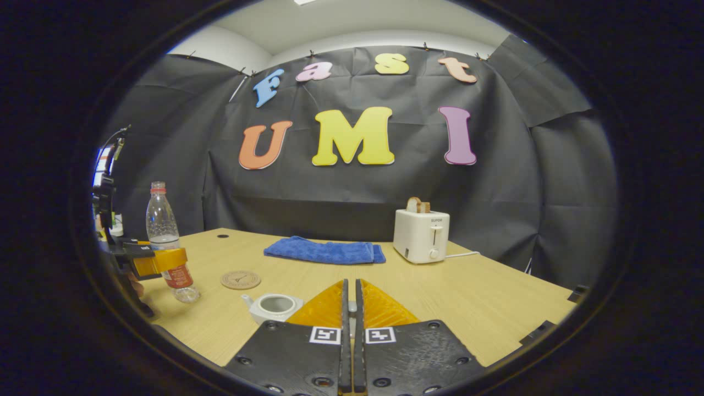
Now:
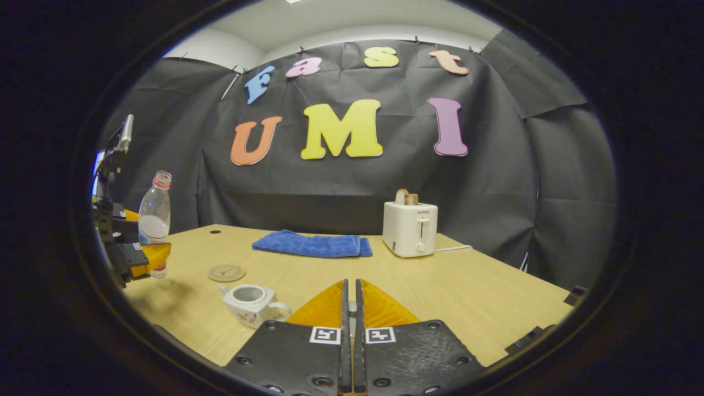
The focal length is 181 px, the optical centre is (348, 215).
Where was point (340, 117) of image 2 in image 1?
[352, 124]
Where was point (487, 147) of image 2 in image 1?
[494, 156]
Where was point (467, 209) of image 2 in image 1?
[475, 217]
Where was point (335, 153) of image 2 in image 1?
[347, 160]
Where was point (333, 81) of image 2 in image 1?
[344, 87]
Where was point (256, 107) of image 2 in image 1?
[265, 111]
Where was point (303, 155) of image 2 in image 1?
[315, 161]
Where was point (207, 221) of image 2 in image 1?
[213, 225]
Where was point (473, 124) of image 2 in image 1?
[481, 133]
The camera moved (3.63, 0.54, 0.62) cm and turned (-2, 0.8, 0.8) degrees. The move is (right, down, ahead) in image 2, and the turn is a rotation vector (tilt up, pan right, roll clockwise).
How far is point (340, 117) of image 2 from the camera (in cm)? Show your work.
Same point in image 1: (352, 124)
Lens distortion: too large to triangulate
Estimated depth ≈ 71.5 cm
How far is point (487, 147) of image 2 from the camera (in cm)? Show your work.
Same point in image 1: (494, 156)
Lens distortion: too large to triangulate
Estimated depth ≈ 55.7 cm
